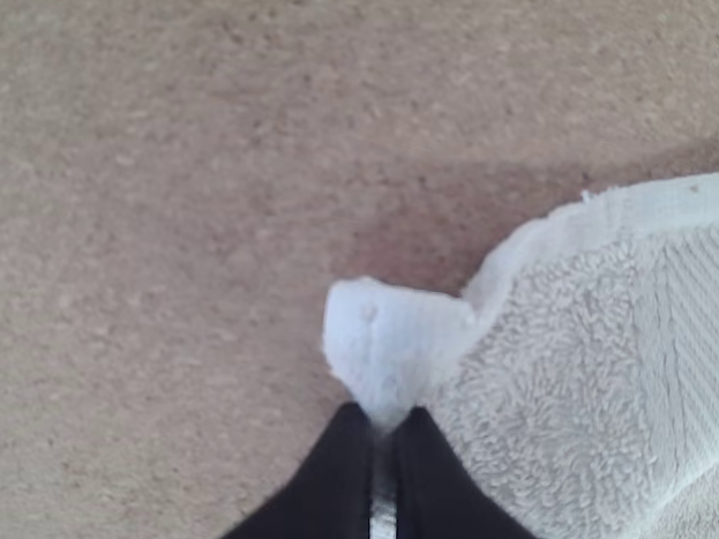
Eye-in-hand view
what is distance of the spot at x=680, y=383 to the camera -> Roughly 0.119 meters.
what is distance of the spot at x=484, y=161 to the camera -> Roughly 0.089 meters.
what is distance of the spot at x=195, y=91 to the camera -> Roughly 0.081 meters.
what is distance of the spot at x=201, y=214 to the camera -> Roughly 0.087 meters.
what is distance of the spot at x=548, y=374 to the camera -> Roughly 0.116 meters.
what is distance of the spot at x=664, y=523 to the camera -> Roughly 0.133 meters.
